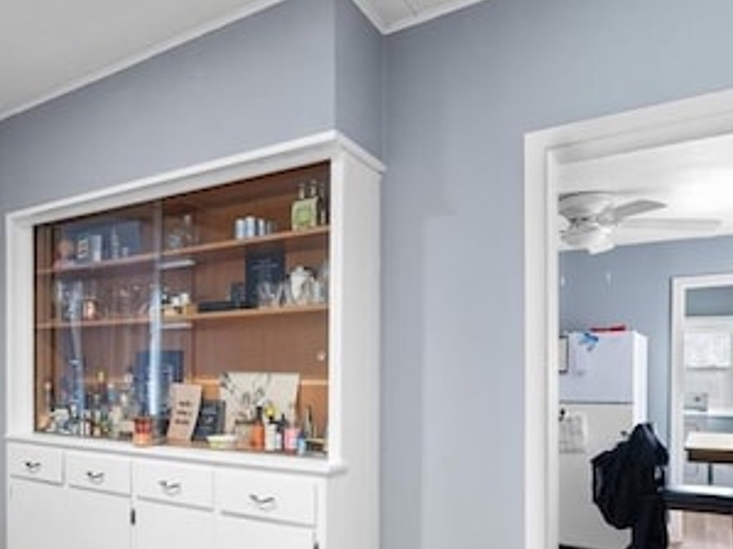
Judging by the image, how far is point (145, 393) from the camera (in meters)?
2.84

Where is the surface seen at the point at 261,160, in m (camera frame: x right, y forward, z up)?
(-0.40, 2.38, 0.40)

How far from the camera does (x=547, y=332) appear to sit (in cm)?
230

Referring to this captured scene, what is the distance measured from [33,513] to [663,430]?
563 cm

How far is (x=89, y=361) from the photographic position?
9.91 feet

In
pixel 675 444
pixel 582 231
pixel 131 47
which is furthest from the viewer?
pixel 675 444

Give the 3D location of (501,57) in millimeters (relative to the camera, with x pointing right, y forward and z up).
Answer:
(412, 2453, 710)

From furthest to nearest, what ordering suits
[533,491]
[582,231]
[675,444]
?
[675,444]
[582,231]
[533,491]

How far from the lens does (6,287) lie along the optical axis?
2974 millimetres

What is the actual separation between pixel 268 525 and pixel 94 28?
198cm

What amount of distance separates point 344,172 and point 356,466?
1021 mm

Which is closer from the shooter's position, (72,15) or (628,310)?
(72,15)

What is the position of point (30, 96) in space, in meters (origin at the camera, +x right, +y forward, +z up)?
(-1.61, 2.93, 0.85)

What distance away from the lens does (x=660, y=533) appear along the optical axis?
165 inches

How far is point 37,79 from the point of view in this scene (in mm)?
2786

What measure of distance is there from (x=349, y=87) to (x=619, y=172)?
281cm

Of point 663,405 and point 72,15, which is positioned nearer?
point 72,15

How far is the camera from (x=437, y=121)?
251 cm

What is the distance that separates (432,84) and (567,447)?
12.3 feet

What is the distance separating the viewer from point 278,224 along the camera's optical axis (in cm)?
268

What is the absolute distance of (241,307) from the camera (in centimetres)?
268

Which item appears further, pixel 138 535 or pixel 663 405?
pixel 663 405

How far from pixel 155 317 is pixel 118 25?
1206mm
